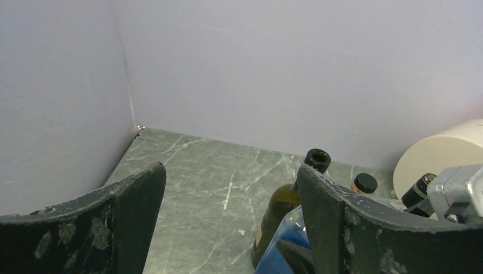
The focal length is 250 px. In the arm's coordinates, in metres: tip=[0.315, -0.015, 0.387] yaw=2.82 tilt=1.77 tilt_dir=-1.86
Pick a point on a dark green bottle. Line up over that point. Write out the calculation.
Dark green bottle: pixel (284, 202)
Where the gripper would land: below the image
Error right in the image ≈ 0.095 m
Error up in the image ≈ 0.108 m
Image right, in the arm's axes = (cos(yaw), sin(yaw)) = (cos(2.82), sin(2.82)) = (-0.949, 0.316)
Image up, in the arm's axes = (-sin(yaw), cos(yaw)) = (-0.316, -0.949)
Move = error right × image right + error up × image up = 0.095 × (-0.949, 0.316) + 0.108 × (-0.316, -0.949) = (-0.124, -0.072) m
New position = tip + move = (0.315, -0.015) + (-0.124, -0.072) = (0.191, -0.087) m
Distance to move = √((-0.124)² + (-0.072)²) = 0.143 m
Lined up before the move (within 0.02 m)? 0.143 ≥ 0.02, so no
